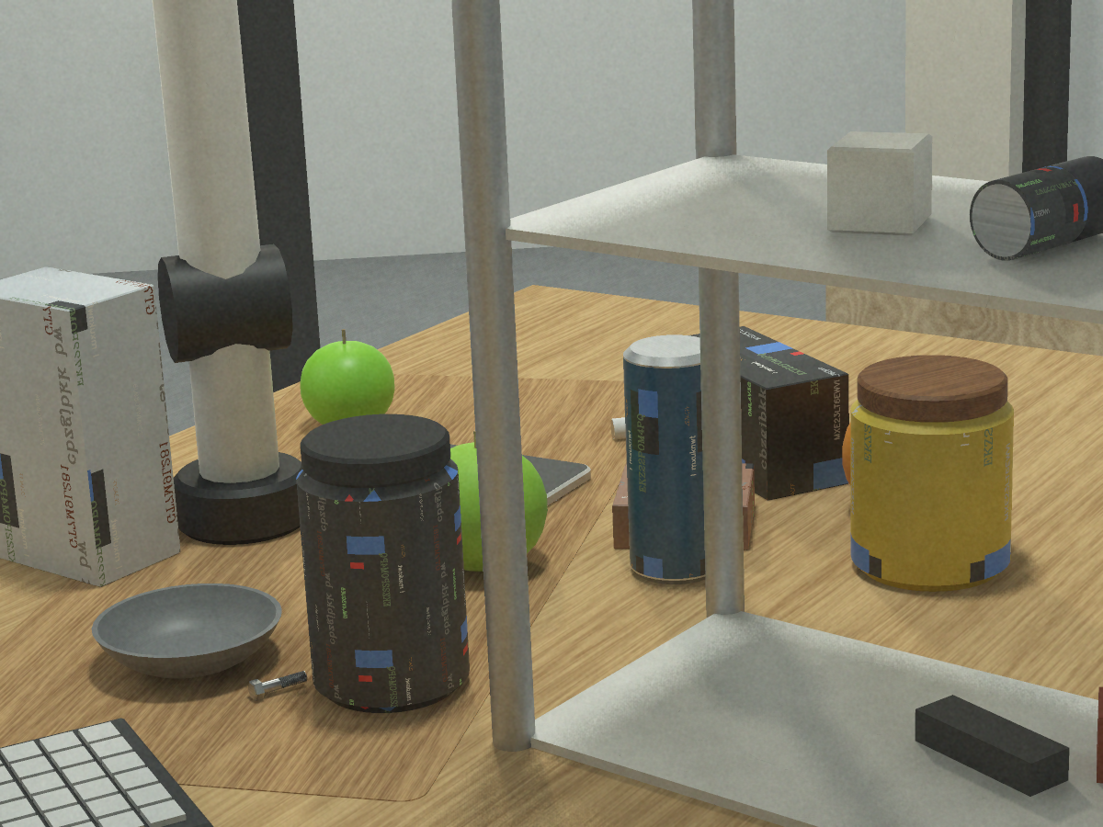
The vector from pixel (312, 610) to the battery located at (1039, 209) has a length of 0.43m.
Along the camera's viewing axis, the can located at (665, 458) is 1.24m out.
Of the jar located at (383, 562) and the battery located at (1039, 209), the lower depth value goes to the battery.
